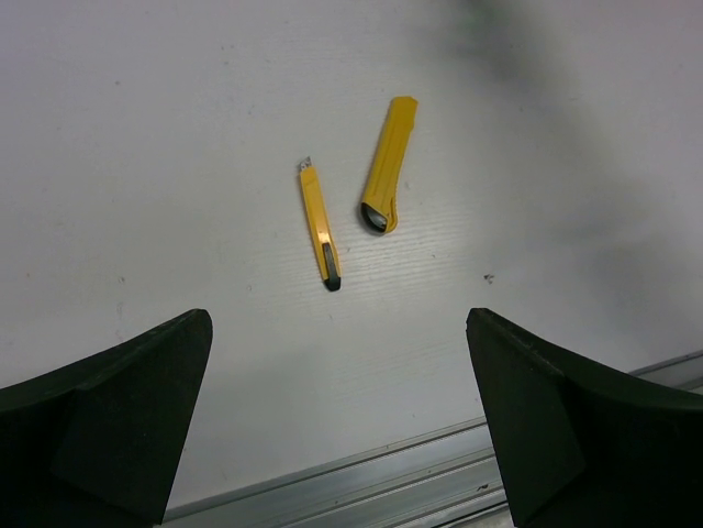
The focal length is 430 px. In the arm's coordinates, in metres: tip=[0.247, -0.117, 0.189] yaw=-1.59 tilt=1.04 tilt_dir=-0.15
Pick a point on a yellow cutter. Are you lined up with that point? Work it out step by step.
Yellow cutter: at (379, 213)
Spot straight below the gripper: (293, 325)
Error right in the image: about 0.066 m
Error up in the image: about 0.089 m
Image right, in the arm's axes = (cos(yaw), sin(yaw)) = (cos(-1.59), sin(-1.59)) = (-0.019, -1.000)
Image up, in the arm's axes = (-sin(yaw), cos(yaw)) = (1.000, -0.019)
Move = error right * image right + error up * image up = 0.066 * (-0.019, -1.000) + 0.089 * (1.000, -0.019) = (0.088, -0.068) m
New position = tip + move = (0.247, -0.117) + (0.088, -0.068) = (0.335, -0.185) m
Distance to move = sqrt(0.088^2 + (-0.068)^2) = 0.111 m
Lined up (within 0.02 m)? 0.111 >= 0.02, so no
